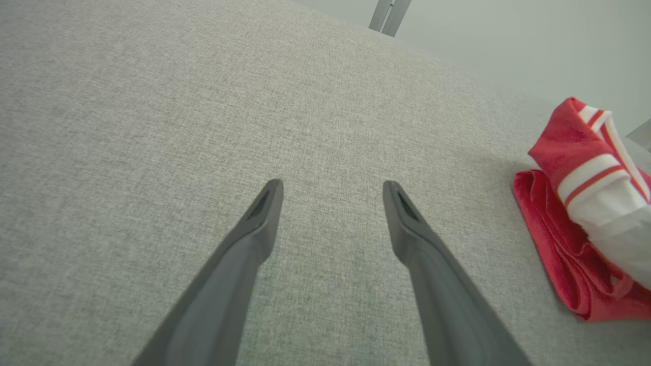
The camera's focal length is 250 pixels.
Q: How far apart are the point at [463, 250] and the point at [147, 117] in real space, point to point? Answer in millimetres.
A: 214mm
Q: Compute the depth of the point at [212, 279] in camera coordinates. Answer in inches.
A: 2.5in
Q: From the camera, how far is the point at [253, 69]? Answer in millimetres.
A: 203mm
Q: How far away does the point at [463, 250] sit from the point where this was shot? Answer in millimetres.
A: 155mm
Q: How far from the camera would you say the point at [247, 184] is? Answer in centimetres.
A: 14.2cm
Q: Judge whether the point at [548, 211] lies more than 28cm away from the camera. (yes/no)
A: No
